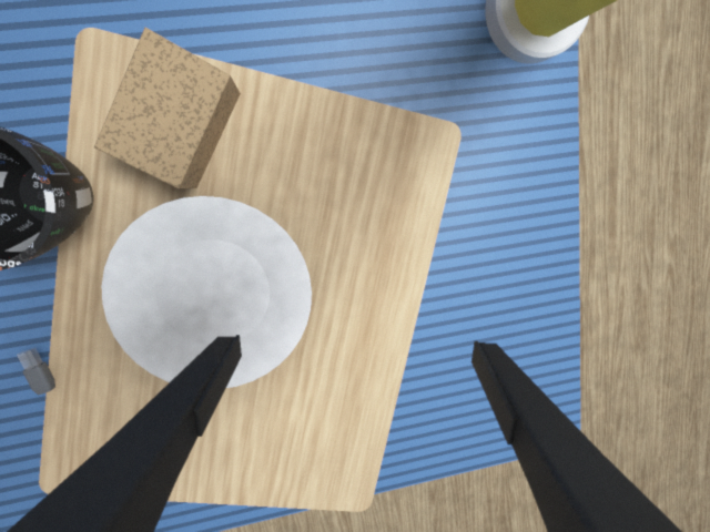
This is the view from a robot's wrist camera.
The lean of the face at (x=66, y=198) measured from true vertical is 5°.
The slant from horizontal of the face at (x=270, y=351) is 17°.
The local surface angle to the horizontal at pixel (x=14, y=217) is 73°.
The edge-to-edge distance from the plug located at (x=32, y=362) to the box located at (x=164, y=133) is 18.8 cm.
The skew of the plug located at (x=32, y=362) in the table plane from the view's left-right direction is 75°.
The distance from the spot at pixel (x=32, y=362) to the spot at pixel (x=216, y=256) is 18.0 cm.
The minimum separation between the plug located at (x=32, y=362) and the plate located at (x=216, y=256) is 7.0 cm.
